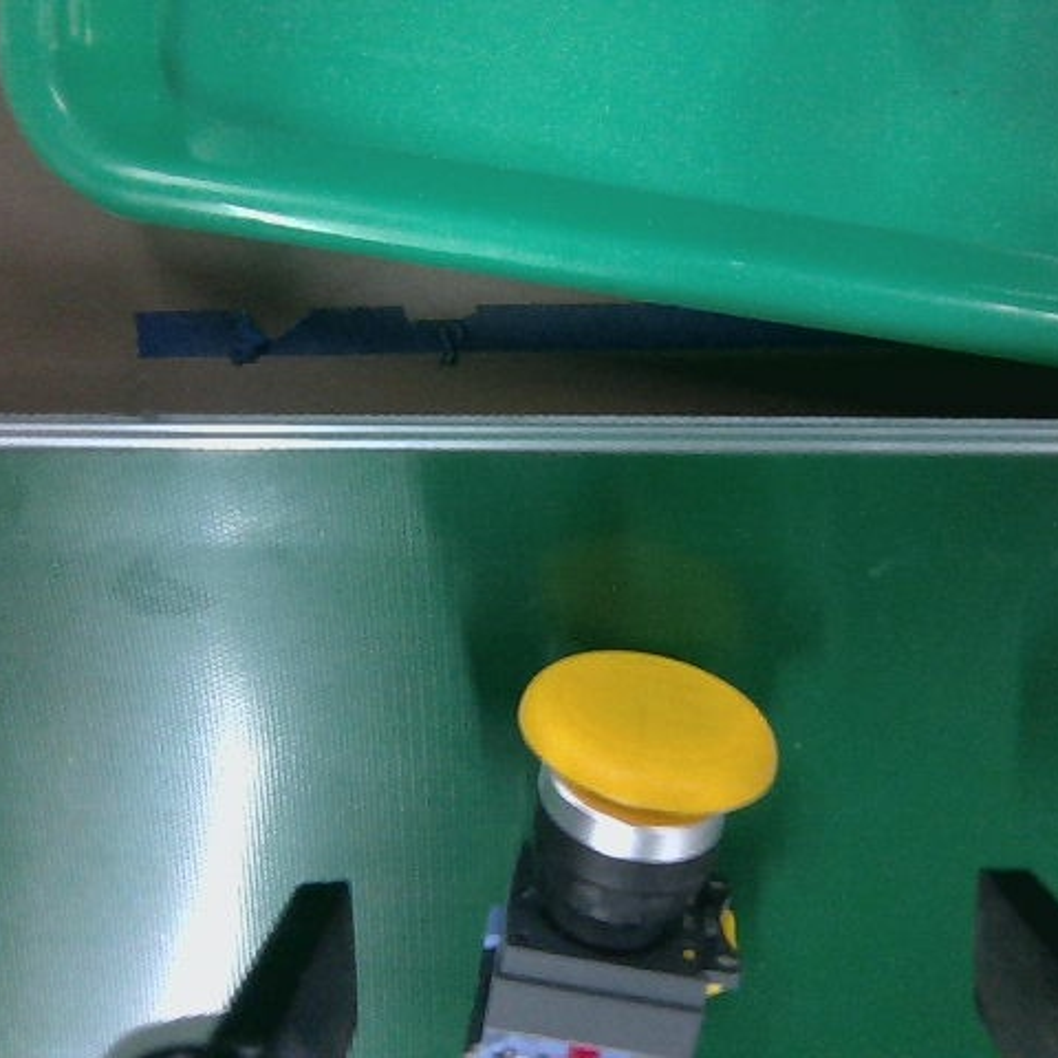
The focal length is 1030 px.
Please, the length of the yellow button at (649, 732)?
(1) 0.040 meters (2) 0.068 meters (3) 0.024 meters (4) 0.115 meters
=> 1
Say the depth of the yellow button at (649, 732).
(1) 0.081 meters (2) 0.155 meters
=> 2
